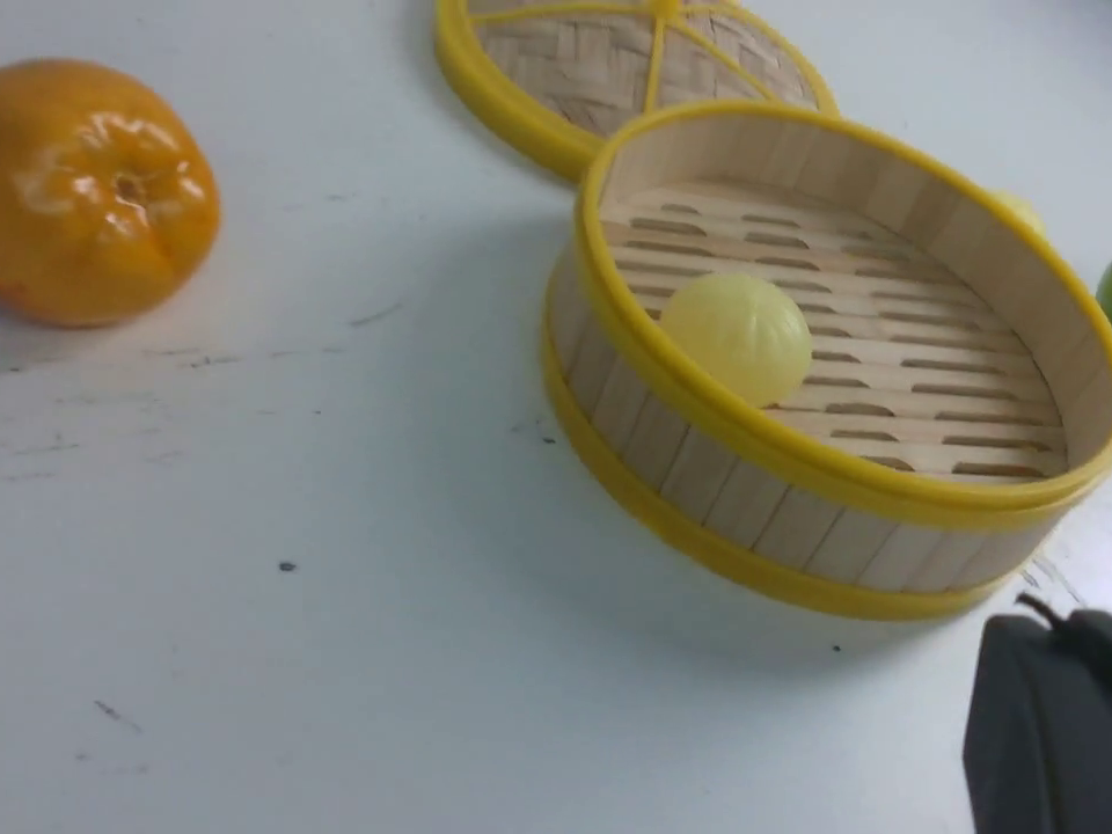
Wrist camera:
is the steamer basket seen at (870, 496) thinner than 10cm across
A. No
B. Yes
A.

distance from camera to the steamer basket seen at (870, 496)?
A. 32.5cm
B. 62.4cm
A.

